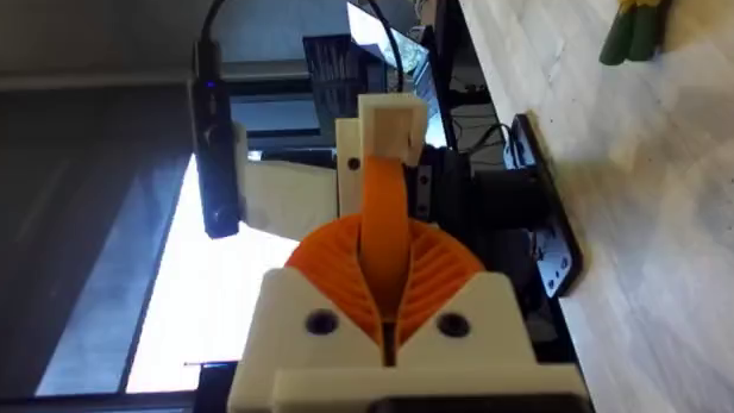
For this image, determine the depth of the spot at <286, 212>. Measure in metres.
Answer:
0.33 meters
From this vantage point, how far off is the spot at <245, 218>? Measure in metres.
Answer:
0.36 meters
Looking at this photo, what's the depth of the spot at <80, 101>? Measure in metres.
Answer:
4.14 meters
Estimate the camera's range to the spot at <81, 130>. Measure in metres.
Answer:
3.92 meters
